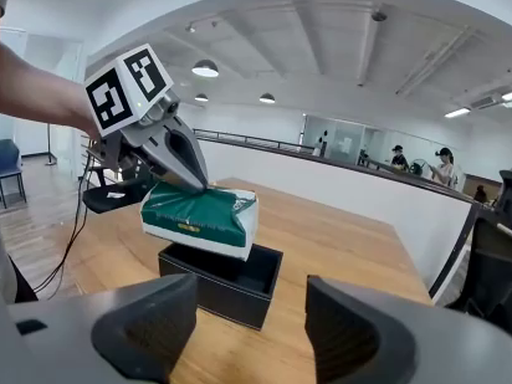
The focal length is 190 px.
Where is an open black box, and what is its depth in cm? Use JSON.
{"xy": [219, 282], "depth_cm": 27.5}
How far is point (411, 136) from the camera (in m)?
4.87
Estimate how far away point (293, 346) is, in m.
0.26
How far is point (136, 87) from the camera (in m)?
0.16
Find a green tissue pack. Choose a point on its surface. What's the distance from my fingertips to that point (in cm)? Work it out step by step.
Where the fingertips would meet: at (245, 273), depth: about 10.7 cm
Green tissue pack: at (194, 215), depth: about 22.7 cm
Forward = object depth - fingertip depth = 22.7 - 10.7 = 12.0 cm
Right of the fingertips: about -7.2 cm
Down from the fingertips: about -1.5 cm
Total distance = sqrt(forward^2 + right^2 + down^2) = sqrt(12.0^2 + (-7.2)^2 + (-1.5)^2) = 14.1 cm
